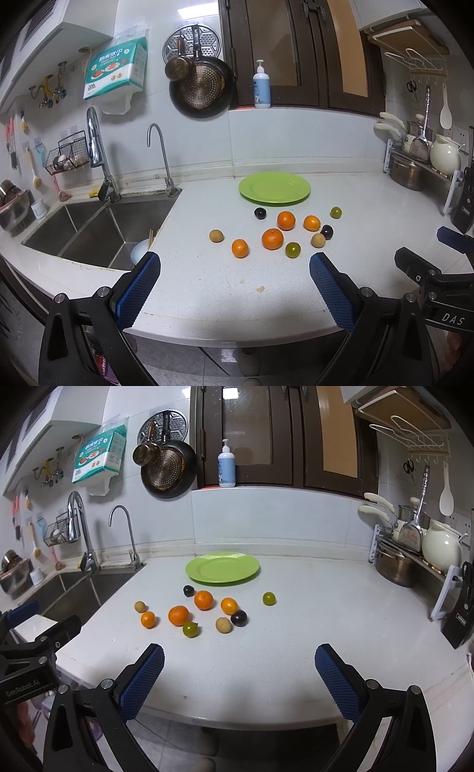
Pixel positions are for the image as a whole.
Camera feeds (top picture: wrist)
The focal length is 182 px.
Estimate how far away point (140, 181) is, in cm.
68.4
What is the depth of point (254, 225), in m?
0.404
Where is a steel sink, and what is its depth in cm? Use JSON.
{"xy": [98, 229], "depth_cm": 54.0}
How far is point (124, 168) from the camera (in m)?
0.670
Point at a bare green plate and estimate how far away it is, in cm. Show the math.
Pixel: (274, 188)
Edges: (238, 189), (310, 189)
Size in pixels = 310 − 238 = 72 px
True size ≈ 21.6 cm
Depth = focal length × true size ÷ size in pixels = 182 × 21.6 ÷ 72 = 54.6 cm
